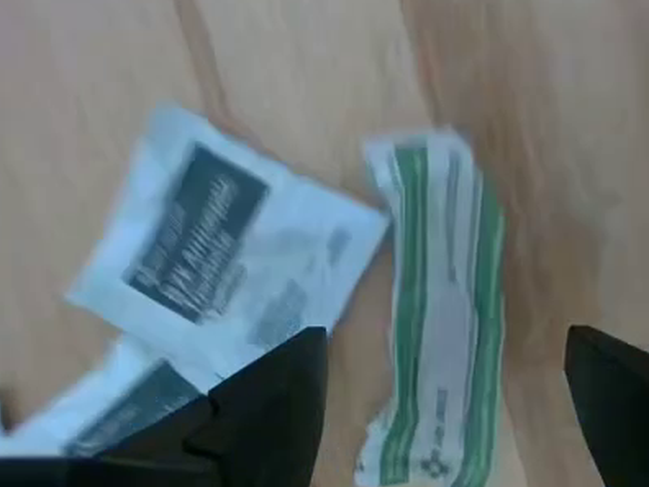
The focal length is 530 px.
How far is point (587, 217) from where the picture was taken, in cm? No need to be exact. 11 centimeters.
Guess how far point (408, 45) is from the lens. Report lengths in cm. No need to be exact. 11 centimeters.
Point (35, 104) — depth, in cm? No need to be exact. 12 centimeters.
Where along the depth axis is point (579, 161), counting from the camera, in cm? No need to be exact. 11 centimeters.
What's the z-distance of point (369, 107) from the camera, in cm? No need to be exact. 11 centimeters.
